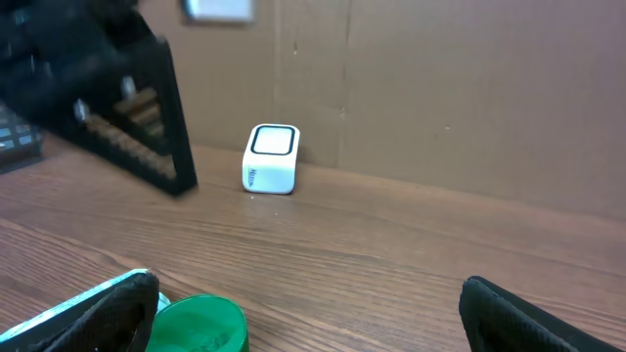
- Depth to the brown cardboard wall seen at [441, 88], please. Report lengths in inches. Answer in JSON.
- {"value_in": 21.1}
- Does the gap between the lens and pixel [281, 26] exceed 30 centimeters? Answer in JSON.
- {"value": true}
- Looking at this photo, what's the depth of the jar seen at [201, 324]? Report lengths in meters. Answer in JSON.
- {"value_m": 0.205}
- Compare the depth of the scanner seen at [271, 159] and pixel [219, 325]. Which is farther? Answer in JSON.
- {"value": "scanner seen at [271, 159]"}
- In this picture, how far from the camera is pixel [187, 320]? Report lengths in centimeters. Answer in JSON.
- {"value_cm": 20.7}
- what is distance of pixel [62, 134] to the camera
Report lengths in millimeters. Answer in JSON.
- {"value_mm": 135}
